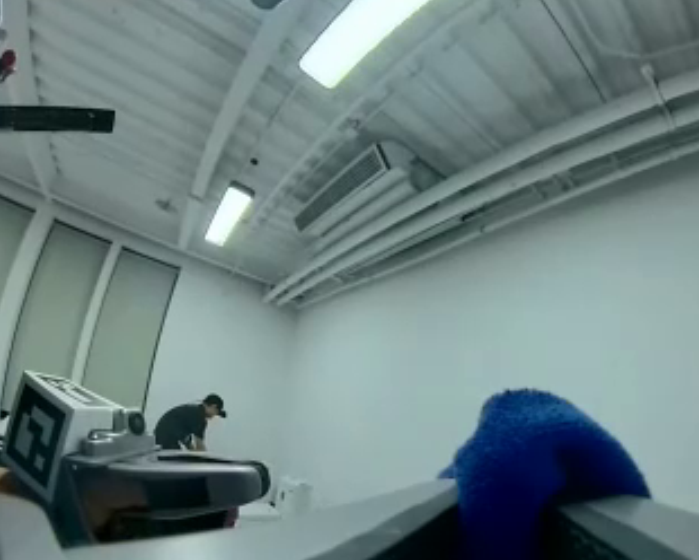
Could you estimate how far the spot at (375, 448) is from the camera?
about 251.0 cm
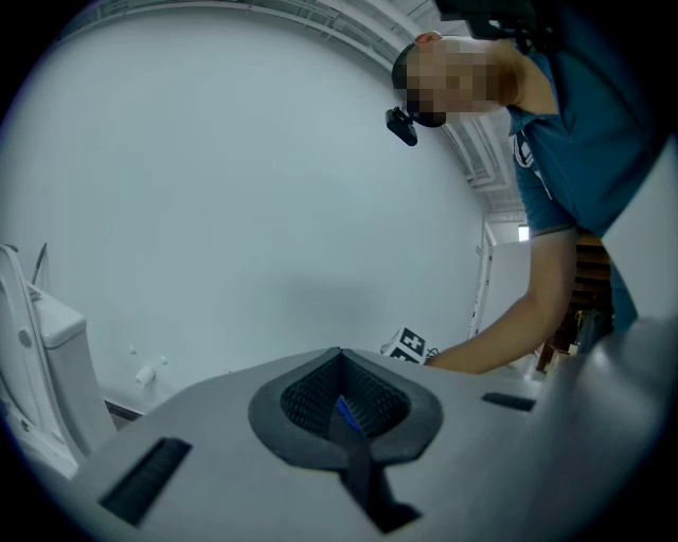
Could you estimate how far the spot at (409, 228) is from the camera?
about 98.5 cm
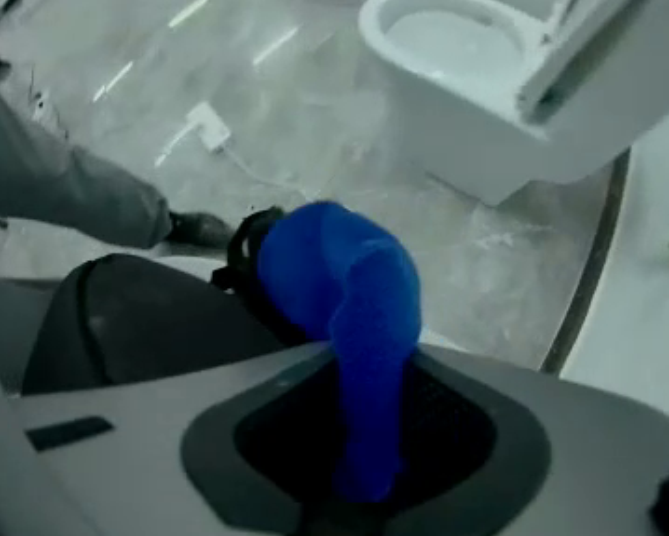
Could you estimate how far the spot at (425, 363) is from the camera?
about 8.9 cm
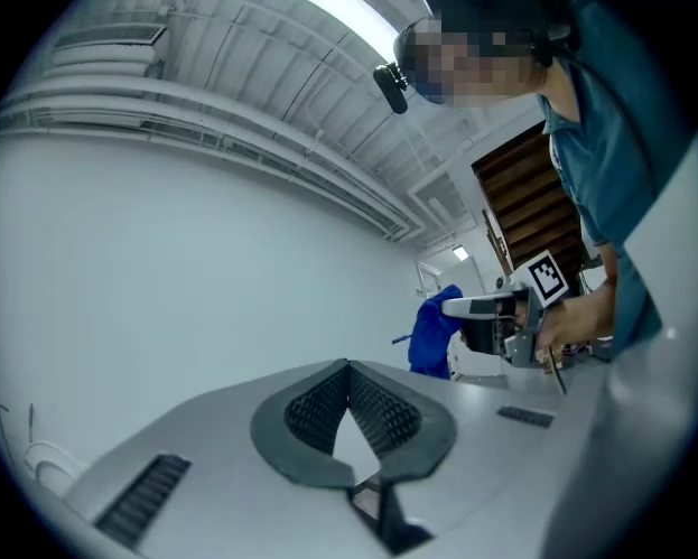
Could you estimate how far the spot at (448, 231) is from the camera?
about 242.0 cm
